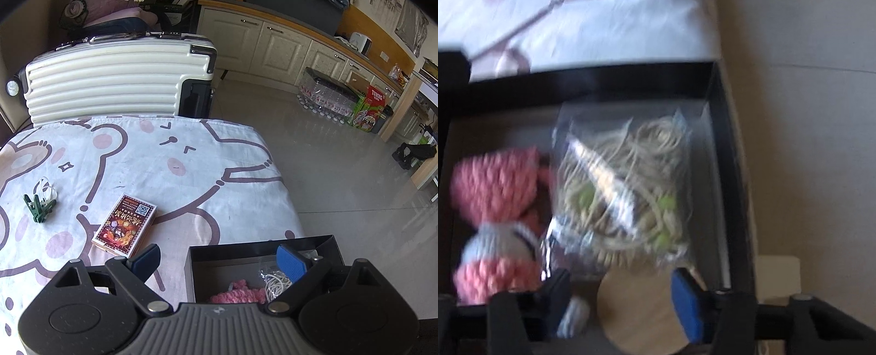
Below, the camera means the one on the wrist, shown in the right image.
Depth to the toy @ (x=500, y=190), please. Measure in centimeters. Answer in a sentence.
From where the picture was taken, the toy @ (x=500, y=190) is about 20.1 centimeters away.
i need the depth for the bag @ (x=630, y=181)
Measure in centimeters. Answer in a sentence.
The z-distance from the camera to the bag @ (x=630, y=181) is 19.6 centimeters.
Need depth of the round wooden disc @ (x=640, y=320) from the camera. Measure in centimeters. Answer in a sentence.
The distance from the camera to the round wooden disc @ (x=640, y=320) is 19.8 centimeters.
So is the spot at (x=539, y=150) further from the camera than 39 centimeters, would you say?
no
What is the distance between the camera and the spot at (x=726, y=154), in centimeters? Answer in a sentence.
From the viewpoint of this photo, the spot at (x=726, y=154) is 20.0 centimeters away.
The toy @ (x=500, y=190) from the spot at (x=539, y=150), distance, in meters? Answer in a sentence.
The toy @ (x=500, y=190) and the spot at (x=539, y=150) sit about 0.040 meters from each other.
